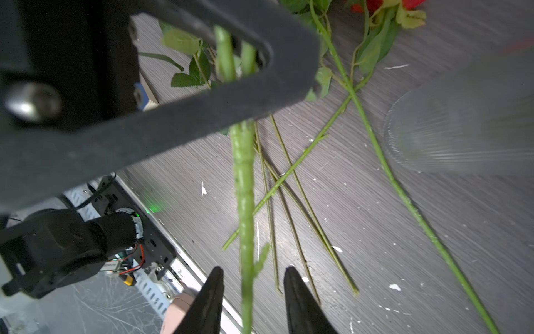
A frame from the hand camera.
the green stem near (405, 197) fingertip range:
8 in
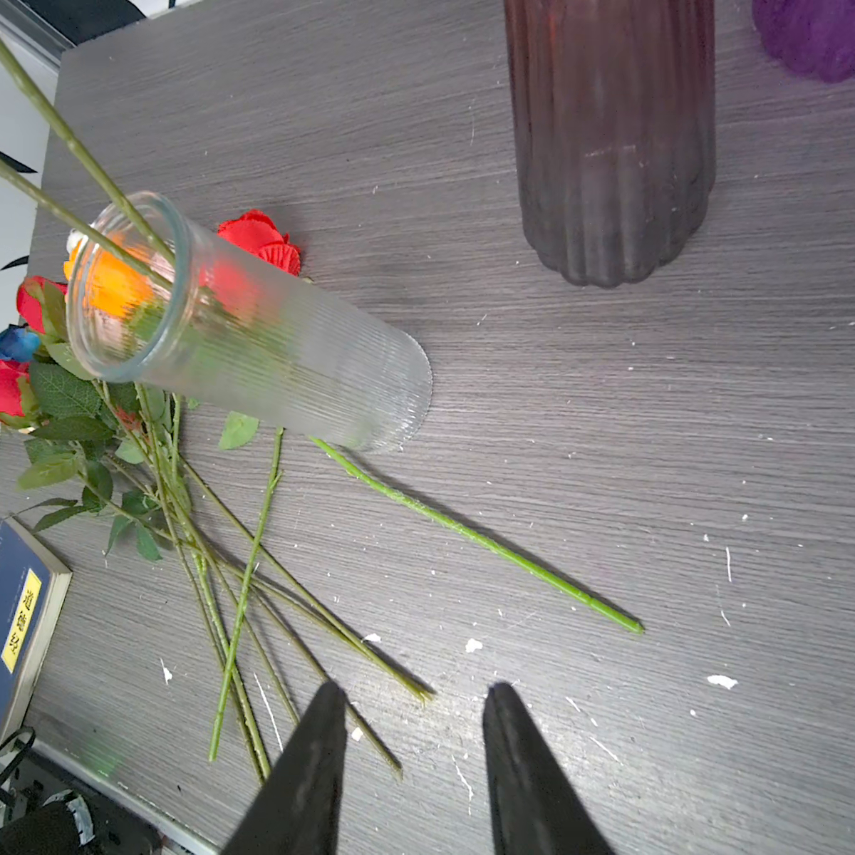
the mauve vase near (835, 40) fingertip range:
13 in
